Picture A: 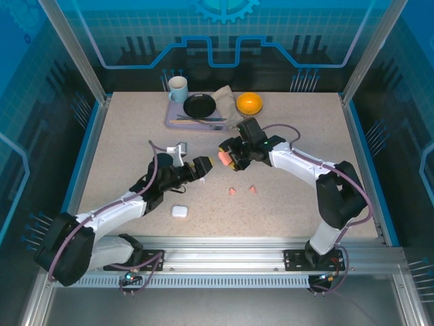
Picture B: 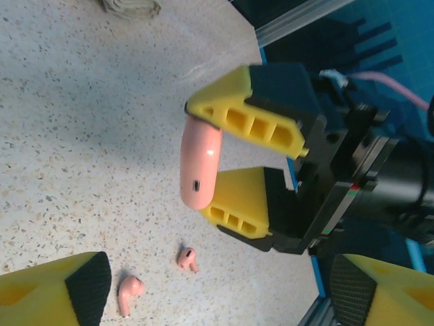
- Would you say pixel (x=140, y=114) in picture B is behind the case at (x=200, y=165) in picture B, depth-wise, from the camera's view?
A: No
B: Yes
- B
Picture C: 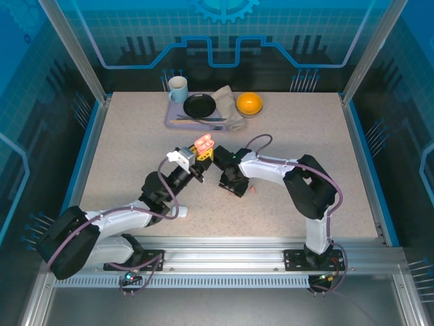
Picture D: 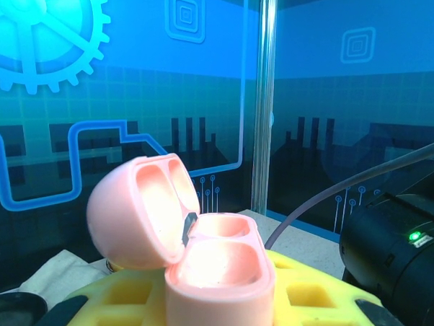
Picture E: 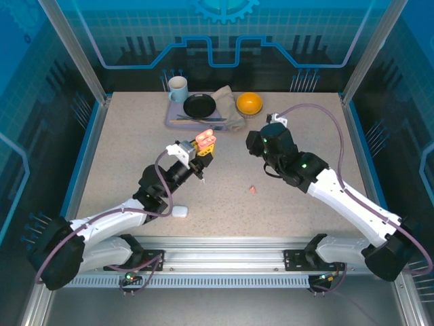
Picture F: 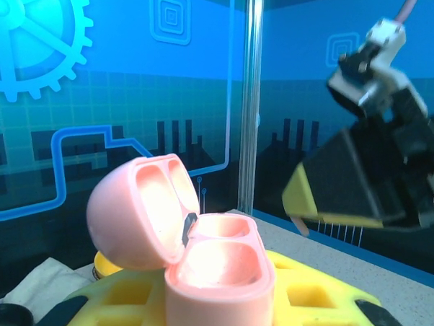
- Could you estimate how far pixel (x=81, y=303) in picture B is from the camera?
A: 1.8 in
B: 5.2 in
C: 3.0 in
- C
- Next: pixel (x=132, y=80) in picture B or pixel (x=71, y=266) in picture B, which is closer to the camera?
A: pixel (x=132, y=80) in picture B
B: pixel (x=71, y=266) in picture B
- B
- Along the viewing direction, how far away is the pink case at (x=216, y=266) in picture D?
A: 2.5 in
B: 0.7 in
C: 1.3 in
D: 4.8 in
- A
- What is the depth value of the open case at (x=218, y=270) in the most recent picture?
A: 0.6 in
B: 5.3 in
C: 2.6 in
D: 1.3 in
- C
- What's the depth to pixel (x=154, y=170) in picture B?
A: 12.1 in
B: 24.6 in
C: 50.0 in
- A
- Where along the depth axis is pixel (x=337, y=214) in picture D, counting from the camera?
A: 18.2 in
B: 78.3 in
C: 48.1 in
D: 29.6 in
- D
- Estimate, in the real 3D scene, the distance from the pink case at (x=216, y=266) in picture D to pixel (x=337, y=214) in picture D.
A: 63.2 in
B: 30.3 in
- B
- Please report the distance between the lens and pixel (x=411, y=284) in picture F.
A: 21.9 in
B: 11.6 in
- A
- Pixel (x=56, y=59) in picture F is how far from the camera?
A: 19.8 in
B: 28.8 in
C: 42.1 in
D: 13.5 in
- A
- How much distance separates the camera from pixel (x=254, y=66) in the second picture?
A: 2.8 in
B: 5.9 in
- B
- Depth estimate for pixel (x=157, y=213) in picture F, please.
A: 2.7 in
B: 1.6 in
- A
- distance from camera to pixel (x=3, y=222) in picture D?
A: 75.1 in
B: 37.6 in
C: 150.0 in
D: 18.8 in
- D
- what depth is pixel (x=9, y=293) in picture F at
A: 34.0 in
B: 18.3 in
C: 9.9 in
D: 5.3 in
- B
